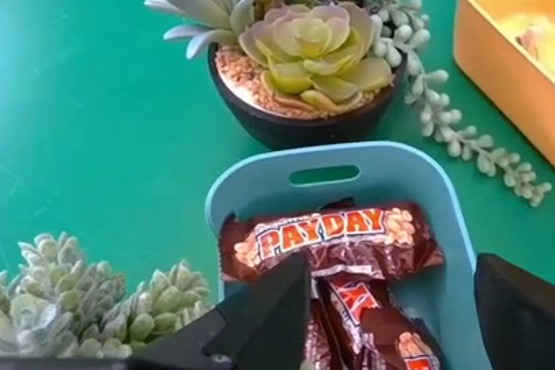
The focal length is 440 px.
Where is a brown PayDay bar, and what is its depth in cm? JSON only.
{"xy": [363, 244], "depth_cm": 18.9}
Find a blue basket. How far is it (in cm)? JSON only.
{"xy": [255, 189], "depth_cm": 20.2}
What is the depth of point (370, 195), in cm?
22.1
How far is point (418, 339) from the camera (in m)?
0.193
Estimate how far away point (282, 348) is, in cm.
7.9
